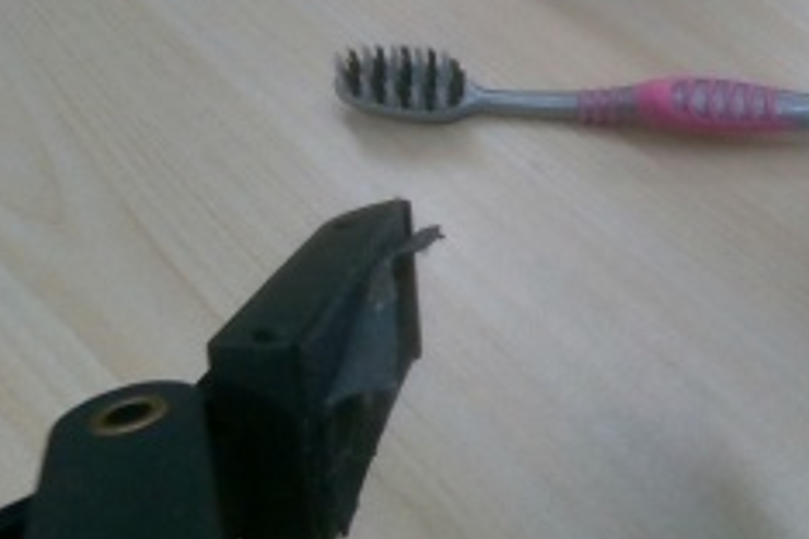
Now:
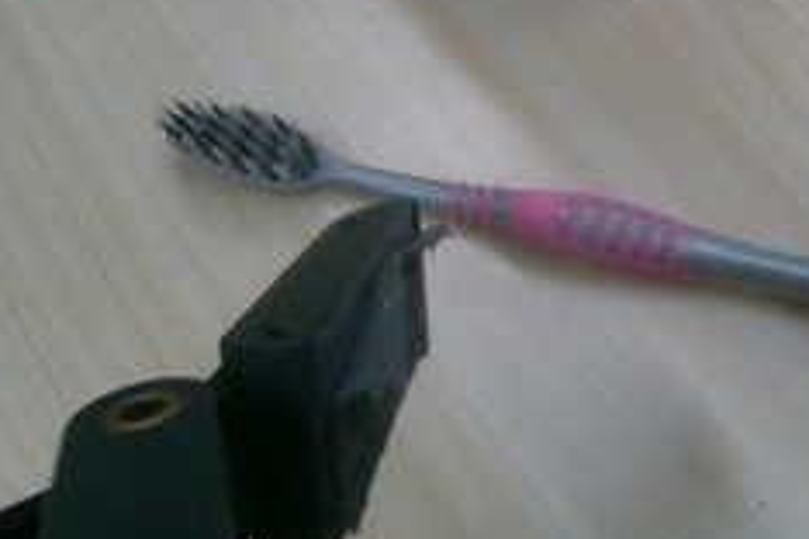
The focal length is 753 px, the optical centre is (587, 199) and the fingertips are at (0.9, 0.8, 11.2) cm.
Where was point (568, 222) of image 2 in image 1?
[684, 101]
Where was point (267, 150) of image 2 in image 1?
[427, 79]
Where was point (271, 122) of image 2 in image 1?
[427, 56]
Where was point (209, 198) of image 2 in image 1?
[374, 136]
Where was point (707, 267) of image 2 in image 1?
[803, 120]
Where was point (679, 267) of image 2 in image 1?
[781, 122]
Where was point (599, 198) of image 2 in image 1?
[704, 78]
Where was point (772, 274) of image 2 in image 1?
out of view
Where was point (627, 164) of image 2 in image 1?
[714, 63]
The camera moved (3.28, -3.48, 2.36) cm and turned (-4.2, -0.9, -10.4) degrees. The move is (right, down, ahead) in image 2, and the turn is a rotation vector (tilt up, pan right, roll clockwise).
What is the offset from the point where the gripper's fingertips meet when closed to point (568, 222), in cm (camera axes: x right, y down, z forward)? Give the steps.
Match in image 1: (684, 101)
Lens distortion: small
With the camera's turn undone = (684, 101) rotated by (4.2, 0.9, 10.4) degrees = (719, 65)
Shift in y = 65 − 222 = -157 px
Pixels from centre = 65 − 199 = -134 px
Depth = (focal length × move down − pixels from centre × move ahead) ÷ shift = (753 × (-3.48) − (-134) × 2.36) ÷ (-157) = (-2620.44 − (-316.24)) ÷ (-157) = -2304.2 ÷ (-157) = 14.7 cm
Right of the camera = (x − centre x) × depth ÷ focal length = (568 − 587) × 14.7 ÷ 753 = -0.4 cm
Down from the camera = (y − centre y) × depth ÷ focal length = (222 − 199) × 14.7 ÷ 753 = 0.4 cm
From the fingertips = (right, down, depth) − fingertips = (-0.4, 0.4, 14.7) − (0.9, 0.8, 11.2) = (-1.3, -0.4, 3.5) cm
Would closing now pinch that exact spot? no
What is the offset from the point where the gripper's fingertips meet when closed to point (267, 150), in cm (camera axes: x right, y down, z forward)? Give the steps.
Match in image 1: (427, 79)
Lens distortion: small
With the camera's turn undone = (427, 79) rotated by (4.2, 0.9, 10.4) degrees = (466, -4)
Shift in x = 466 − 267 = 199 px
Pixels from centre = 466 − 587 = -121 px
Depth = (focal length × move right − pixels from centre × move ahead) ÷ shift = (753 × 3.28 − (-121) × 2.36) ÷ 199 = (2469.84 − (-285.56)) ÷ 199 = 2755.4 ÷ 199 = 13.8 cm
Right of the camera = (x − centre x) × depth ÷ focal length = (267 − 587) × 13.8 ÷ 753 = -5.9 cm
Down from the camera = (y − centre y) × depth ÷ focal length = (150 − 199) × 13.8 ÷ 753 = -0.9 cm
From the fingertips = (right, down, depth) − fingertips = (-5.9, -0.9, 13.8) − (0.9, 0.8, 11.2) = (-6.8, -1.7, 2.6) cm
Would closing now pinch that exact spot? no
